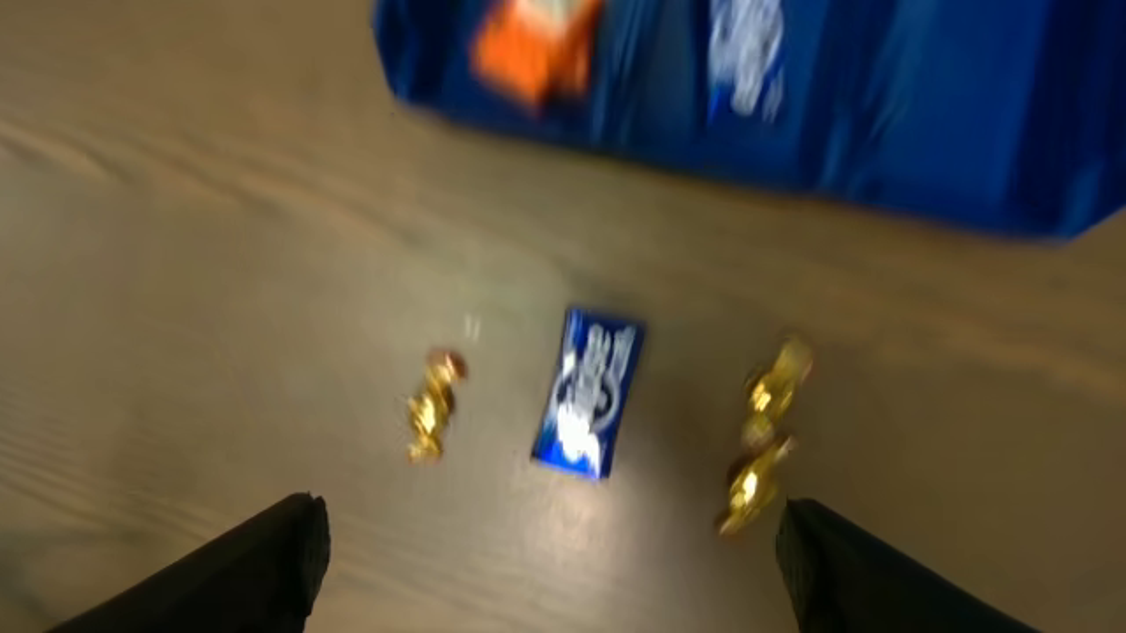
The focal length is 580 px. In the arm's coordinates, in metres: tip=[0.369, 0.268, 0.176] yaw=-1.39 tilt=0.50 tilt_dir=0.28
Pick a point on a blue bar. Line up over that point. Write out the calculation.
Blue bar: pixel (590, 394)
Where the gripper would land: (583, 391)
Gap right in the picture ≈ 0.003 m
Gap up in the picture ≈ -0.002 m
Picture right, in the arm's axes = (cos(yaw), sin(yaw)) = (cos(-1.39), sin(-1.39)) = (0.180, -0.984)
Picture up, in the arm's axes = (-sin(yaw), cos(yaw)) = (0.984, 0.180)
Move = gap right × picture right + gap up × picture up = 0.003 × (0.180, -0.984) + (-0.002) × (0.984, 0.180) = (-0.001, -0.003) m
New position = tip + move = (0.369, 0.268) + (-0.001, -0.003) = (0.368, 0.265) m
Distance to move = √((-0.001)² + (-0.003)²) = 0.003 m
Already lined up (within 0.02 m)? 0.003 < 0.02, so yes
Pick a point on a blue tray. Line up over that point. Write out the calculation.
Blue tray: pixel (915, 159)
Where the gripper would land: (583, 391)
Gap right in the picture ≈ 0.156 m
Gap up in the picture ≈ 0.114 m
Picture right, in the arm's axes = (cos(yaw), sin(yaw)) = (cos(-1.39), sin(-1.39)) = (0.180, -0.984)
Picture up, in the arm's axes = (-sin(yaw), cos(yaw)) = (0.984, 0.180)
Move = gap right × picture right + gap up × picture up = 0.156 × (0.180, -0.984) + 0.114 × (0.984, 0.180) = (0.140, -0.133) m
New position = tip + move = (0.369, 0.268) + (0.140, -0.133) = (0.509, 0.135) m
Distance to move = √(0.140² + (-0.133)²) = 0.193 m
Already lined up (within 0.02 m)? 0.193 ≥ 0.02, so no
